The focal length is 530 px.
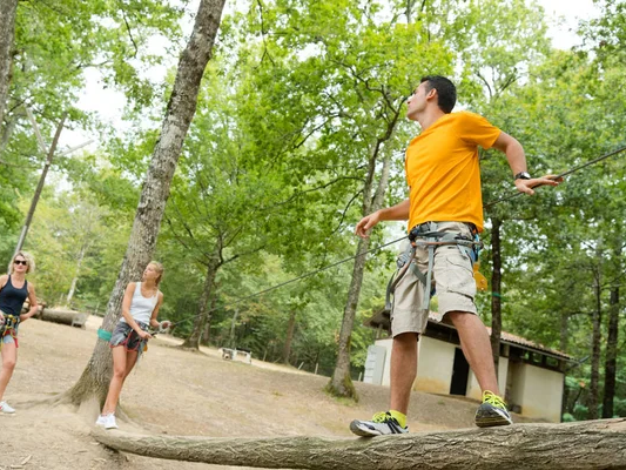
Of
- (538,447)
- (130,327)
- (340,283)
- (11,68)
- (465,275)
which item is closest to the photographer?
(538,447)

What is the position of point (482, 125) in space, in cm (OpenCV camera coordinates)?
(93, -61, 295)

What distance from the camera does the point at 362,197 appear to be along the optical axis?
1735cm

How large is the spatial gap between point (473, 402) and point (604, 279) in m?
6.76

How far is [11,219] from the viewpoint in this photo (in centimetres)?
1890

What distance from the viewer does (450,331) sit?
2382 cm

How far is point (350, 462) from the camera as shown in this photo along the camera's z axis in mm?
2708

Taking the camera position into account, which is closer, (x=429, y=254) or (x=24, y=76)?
(x=429, y=254)

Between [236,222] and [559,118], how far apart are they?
36.2 ft

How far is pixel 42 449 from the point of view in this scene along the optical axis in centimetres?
443

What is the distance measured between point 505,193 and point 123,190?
49.6ft

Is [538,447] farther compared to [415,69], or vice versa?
[415,69]

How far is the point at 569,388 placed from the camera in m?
34.2

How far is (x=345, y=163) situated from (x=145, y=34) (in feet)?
21.7

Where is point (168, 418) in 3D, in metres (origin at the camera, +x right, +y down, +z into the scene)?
(-2.04, 2.59, 7.46)

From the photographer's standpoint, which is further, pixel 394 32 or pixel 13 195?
pixel 13 195

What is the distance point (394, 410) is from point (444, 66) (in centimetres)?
1063

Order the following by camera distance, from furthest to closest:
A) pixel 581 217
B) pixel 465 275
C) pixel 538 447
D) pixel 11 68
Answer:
pixel 581 217, pixel 11 68, pixel 465 275, pixel 538 447

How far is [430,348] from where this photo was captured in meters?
23.0

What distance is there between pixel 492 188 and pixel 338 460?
12.4 metres

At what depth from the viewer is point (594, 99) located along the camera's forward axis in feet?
45.0

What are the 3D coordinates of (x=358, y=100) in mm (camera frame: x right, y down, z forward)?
(1220, -3593, 14232)

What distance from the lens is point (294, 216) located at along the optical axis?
51.6 ft
